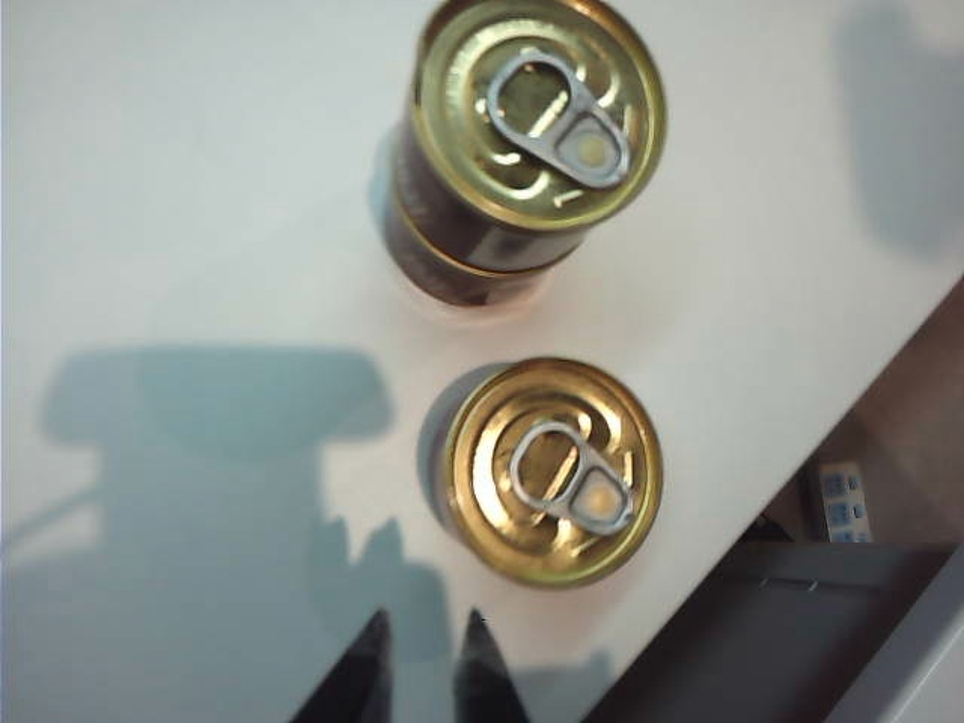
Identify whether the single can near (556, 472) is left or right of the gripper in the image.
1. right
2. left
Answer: 1
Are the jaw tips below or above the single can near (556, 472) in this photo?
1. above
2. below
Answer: 2
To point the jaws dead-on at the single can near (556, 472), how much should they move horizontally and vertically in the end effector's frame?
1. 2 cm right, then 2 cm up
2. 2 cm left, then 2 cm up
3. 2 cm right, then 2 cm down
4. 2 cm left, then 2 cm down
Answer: 3
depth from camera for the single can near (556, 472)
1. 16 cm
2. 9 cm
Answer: 1
